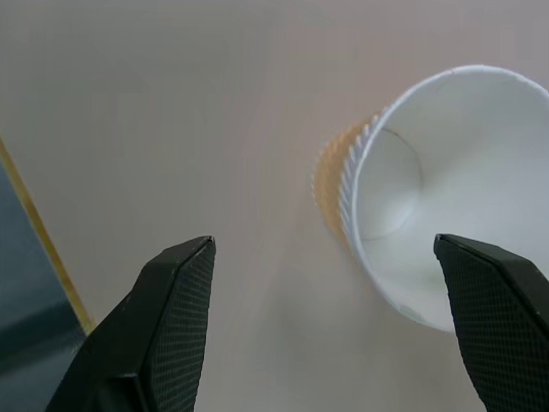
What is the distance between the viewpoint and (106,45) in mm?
172

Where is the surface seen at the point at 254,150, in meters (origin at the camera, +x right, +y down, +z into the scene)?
(-0.009, -0.026, 0.186)

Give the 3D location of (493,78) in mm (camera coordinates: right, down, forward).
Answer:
(65, -38, 117)

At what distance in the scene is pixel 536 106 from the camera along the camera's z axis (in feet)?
0.403

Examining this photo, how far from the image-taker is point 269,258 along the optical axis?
192 mm

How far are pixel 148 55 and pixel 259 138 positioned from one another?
0.060 meters

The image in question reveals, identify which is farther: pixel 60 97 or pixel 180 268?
pixel 60 97

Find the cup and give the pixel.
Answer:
(466,191)

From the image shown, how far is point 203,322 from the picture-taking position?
9.3cm

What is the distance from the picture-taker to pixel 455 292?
93mm

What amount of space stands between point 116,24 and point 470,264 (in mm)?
166

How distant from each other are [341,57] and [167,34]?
79 mm

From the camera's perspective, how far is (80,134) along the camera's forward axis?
0.175m

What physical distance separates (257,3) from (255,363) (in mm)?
167

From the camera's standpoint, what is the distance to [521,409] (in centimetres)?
6.7

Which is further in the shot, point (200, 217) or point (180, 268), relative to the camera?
point (200, 217)

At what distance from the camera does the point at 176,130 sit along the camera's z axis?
0.180 metres
